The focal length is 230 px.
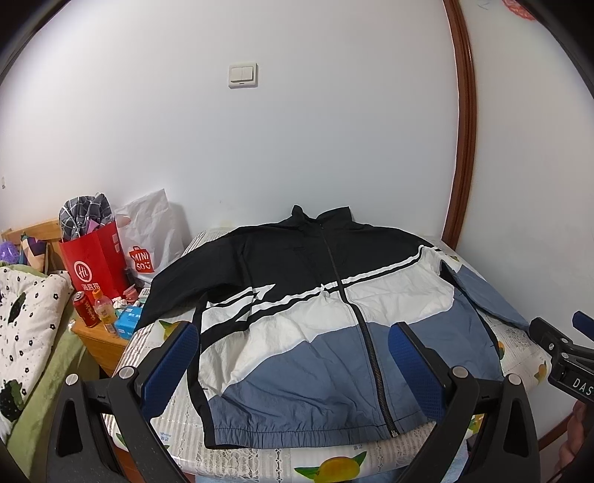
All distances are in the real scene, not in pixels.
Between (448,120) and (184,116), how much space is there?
91.9cm

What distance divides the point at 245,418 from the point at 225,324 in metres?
0.15

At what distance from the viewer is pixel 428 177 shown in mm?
683

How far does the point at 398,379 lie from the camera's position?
25.2cm

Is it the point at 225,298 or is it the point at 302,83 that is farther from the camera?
the point at 302,83

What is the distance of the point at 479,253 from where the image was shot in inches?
24.25

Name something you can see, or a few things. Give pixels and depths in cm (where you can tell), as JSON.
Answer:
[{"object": "spotted quilt", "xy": [22, 308]}, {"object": "fruit-print cloth", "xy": [326, 464]}, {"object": "red bag", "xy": [97, 263]}, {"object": "zipped jacket", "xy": [326, 319], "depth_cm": 35.2}, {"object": "white bag", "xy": [152, 230], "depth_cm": 60.2}, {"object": "low wooden stand", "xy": [100, 334]}]

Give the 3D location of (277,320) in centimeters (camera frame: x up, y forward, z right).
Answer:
(-10.4, 35.7, -2.6)

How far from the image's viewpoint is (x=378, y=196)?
714 millimetres

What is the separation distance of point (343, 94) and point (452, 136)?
1.468 feet

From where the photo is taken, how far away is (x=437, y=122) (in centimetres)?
59.0

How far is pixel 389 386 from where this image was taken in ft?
0.81

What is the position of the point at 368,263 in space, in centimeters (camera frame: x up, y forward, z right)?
(-1.8, 56.0, 19.1)

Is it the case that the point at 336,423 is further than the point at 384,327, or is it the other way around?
the point at 384,327

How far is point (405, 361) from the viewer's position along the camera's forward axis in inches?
3.32

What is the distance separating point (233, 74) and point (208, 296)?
2.085 ft

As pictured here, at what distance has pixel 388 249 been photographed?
62.8cm

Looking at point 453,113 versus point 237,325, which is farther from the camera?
point 453,113
